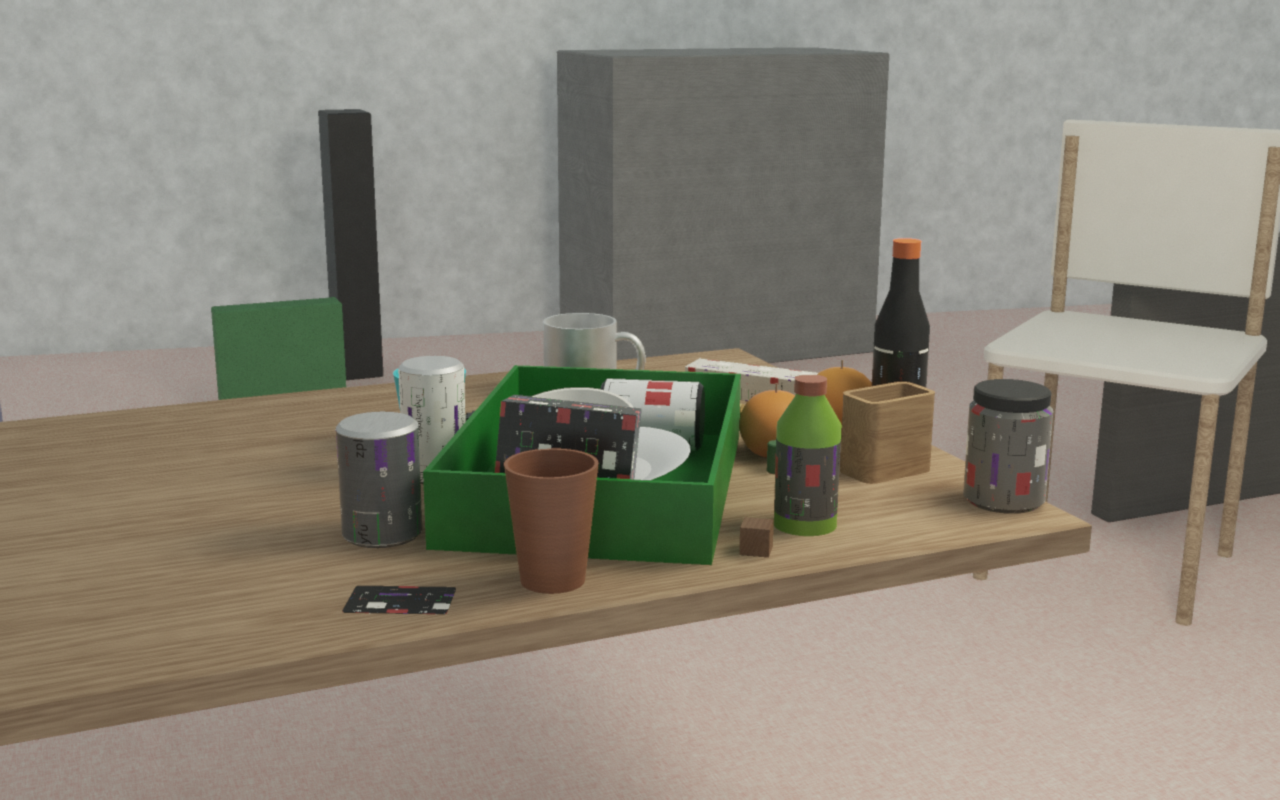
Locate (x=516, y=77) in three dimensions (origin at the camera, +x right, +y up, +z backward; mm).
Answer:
(-393, 1027, -4506)

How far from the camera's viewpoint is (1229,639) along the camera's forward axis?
249.3cm

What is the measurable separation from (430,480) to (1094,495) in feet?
7.08

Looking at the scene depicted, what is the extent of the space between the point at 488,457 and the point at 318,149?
10.416 feet

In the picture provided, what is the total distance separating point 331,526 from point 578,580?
280 millimetres

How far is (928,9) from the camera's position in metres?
4.75

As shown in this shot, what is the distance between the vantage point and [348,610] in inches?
45.45

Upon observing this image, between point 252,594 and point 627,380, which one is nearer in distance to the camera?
point 252,594

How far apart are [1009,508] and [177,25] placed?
3578 millimetres

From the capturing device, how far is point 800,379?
4.278 ft

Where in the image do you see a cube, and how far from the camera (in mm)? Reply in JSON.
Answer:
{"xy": [756, 537], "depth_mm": 1266}

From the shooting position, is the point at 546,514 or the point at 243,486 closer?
the point at 546,514

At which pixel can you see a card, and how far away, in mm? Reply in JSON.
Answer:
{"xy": [400, 600], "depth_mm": 1174}

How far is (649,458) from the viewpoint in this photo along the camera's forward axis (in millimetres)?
1437

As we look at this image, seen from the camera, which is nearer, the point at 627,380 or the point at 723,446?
the point at 723,446

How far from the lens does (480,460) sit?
4.772 feet

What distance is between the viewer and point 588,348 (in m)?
1.70

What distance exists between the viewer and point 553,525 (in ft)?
3.83

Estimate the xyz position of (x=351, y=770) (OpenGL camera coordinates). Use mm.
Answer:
(-421, -540, -2062)
